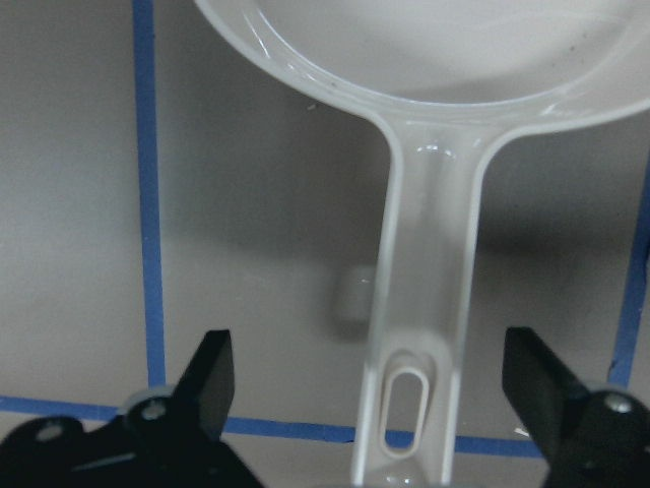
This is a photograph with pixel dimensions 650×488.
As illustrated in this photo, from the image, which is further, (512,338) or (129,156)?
(129,156)

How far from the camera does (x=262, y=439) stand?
0.838 feet

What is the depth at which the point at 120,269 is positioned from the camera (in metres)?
0.246

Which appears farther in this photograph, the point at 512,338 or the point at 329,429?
the point at 329,429

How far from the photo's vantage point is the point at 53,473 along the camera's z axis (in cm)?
8.5

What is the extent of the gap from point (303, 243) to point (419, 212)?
71 mm

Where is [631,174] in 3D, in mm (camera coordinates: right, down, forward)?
(139, -31, 221)

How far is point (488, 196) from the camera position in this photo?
8.92 inches

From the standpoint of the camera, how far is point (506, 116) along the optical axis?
201 mm

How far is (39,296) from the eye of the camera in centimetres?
25.1

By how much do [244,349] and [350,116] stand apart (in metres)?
0.129

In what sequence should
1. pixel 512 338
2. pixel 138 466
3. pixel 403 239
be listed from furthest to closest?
pixel 403 239 → pixel 512 338 → pixel 138 466

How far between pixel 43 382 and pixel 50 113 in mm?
144

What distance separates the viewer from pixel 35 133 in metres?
0.237

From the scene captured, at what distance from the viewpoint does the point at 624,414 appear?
0.323ft

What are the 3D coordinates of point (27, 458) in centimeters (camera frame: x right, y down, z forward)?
(-5.7, 4.0, 8.8)

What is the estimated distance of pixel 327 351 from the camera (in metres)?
0.244

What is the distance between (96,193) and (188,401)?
0.173 m

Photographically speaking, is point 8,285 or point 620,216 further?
point 8,285

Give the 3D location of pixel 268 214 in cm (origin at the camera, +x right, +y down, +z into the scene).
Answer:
(-3.2, -1.4, 23.5)

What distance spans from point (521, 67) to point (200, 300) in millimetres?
187

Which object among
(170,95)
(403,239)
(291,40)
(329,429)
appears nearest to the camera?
(403,239)
